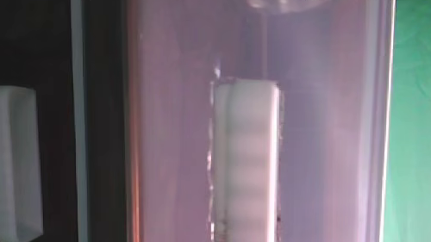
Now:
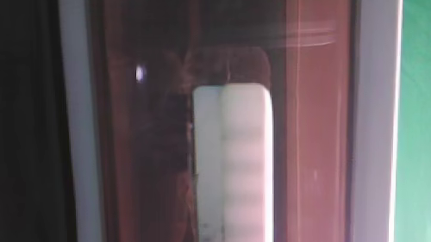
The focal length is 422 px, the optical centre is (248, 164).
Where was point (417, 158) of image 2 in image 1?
out of view
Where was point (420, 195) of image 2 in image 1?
out of view
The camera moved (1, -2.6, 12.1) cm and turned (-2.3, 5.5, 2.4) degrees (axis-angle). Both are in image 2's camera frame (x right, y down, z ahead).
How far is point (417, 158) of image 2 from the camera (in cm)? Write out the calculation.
Same point in image 1: out of view, so can't triangulate
Estimated depth ≈ 36.6 cm
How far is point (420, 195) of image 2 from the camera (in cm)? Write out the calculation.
Same point in image 1: out of view, so can't triangulate
Estimated depth ≈ 37.1 cm
